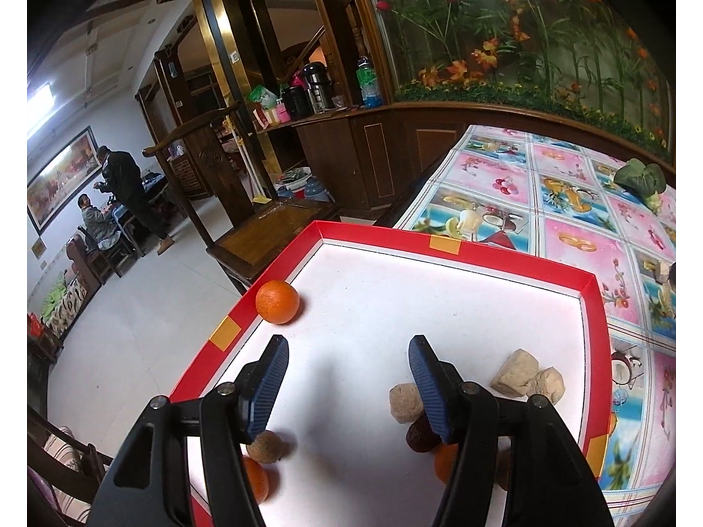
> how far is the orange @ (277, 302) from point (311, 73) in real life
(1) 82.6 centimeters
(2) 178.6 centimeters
(2) 178.6 centimeters
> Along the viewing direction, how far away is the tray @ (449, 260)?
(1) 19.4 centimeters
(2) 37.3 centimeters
(1) 19.4 centimeters
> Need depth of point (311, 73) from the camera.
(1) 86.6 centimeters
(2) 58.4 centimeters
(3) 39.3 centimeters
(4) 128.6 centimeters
(4) 128.6 centimeters
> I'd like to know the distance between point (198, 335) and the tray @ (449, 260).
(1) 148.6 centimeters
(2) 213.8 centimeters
(1) 148.6 centimeters
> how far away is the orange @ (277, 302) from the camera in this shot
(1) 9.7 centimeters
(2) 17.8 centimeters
(2) 17.8 centimeters
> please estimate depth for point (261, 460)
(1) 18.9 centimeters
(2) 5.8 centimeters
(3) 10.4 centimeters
(3) 10.4 centimeters
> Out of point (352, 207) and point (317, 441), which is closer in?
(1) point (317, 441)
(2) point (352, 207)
(1) point (317, 441)
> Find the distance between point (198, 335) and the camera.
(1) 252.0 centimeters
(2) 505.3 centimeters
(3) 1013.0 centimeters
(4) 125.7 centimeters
(4) 125.7 centimeters
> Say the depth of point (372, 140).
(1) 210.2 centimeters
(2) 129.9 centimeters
(2) 129.9 centimeters
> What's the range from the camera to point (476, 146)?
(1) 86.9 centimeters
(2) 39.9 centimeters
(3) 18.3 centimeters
(2) 39.9 centimeters
